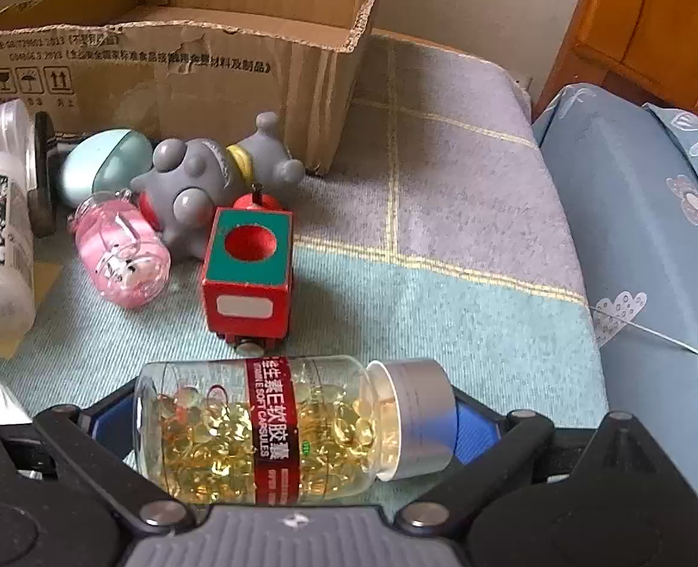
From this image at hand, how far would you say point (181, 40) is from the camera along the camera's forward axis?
0.177 meters

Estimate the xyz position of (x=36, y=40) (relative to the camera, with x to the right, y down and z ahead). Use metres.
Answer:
(-0.165, -0.134, 0.170)

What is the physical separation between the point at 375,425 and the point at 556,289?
0.160 metres

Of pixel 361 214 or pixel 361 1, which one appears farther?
pixel 361 1

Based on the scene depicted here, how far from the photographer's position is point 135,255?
0.500 ft

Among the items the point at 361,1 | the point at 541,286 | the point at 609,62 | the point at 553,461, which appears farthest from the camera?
the point at 609,62

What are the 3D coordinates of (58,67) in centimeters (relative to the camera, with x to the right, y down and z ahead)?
(-15.6, -12.1, 18.5)

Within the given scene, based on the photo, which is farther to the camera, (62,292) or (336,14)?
(336,14)

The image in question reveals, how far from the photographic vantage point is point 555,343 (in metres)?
0.200

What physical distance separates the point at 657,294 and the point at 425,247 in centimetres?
43.2

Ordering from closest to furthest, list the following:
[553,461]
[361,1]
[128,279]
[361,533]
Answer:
[361,533] → [553,461] → [128,279] → [361,1]

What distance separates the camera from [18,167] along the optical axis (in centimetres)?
16.0

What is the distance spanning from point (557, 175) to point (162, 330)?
82.3 cm

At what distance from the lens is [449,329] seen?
193 mm

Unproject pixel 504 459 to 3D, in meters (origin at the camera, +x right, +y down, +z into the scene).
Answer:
(0.029, 0.032, 0.073)

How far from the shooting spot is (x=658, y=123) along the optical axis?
2.477 feet

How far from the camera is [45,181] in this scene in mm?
168

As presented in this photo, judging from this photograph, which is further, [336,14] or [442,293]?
[336,14]

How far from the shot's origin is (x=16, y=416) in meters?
0.116

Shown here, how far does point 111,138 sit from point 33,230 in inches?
2.61

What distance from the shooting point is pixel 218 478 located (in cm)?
9.3

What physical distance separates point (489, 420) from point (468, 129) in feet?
0.870

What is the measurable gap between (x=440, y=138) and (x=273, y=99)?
0.137m
